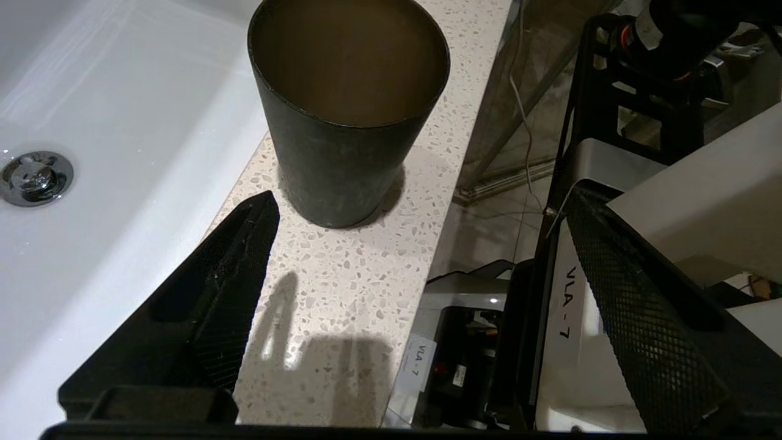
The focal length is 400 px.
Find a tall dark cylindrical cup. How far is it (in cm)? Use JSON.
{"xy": [351, 63], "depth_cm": 17.9}
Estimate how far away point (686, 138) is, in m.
0.438
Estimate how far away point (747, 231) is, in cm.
22.0
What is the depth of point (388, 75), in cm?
17.6
